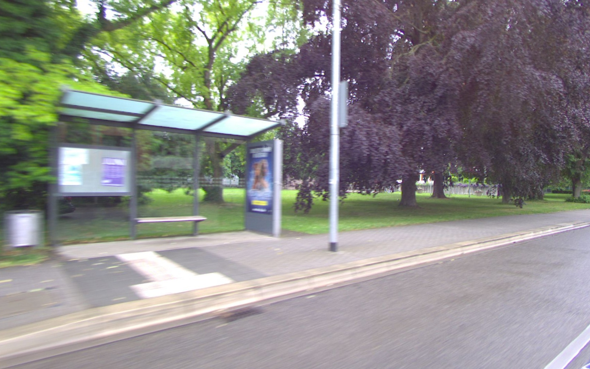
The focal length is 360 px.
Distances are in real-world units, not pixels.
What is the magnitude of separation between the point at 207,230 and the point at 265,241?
7.26 feet

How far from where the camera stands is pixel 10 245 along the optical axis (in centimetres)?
583

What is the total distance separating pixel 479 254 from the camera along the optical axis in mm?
8400

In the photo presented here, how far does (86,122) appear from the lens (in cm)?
770

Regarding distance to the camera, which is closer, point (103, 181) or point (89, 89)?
point (89, 89)

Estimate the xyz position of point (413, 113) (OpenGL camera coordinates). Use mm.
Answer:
(4314, 2490, -13184)

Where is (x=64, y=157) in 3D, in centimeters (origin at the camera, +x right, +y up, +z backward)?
(-465, 53, -745)

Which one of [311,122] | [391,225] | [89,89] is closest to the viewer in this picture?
[89,89]

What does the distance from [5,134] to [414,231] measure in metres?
9.97

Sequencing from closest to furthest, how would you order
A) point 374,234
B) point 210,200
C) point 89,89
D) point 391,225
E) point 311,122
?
point 89,89 < point 374,234 < point 391,225 < point 311,122 < point 210,200

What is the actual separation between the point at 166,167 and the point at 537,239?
1310 centimetres

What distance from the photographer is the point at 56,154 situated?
7.24 m

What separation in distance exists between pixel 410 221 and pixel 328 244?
6100mm

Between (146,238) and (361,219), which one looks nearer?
(146,238)

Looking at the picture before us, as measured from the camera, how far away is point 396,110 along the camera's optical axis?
1377 cm

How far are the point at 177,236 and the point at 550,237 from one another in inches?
446

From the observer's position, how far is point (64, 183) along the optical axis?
7.41 m

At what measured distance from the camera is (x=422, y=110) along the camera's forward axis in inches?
525

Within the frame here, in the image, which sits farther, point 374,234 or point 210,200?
point 210,200

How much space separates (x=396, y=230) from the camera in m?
10.9

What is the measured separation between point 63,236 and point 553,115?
1573 cm

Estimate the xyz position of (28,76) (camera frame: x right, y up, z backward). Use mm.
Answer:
(-4920, 1909, -6821)

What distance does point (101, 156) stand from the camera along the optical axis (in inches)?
308
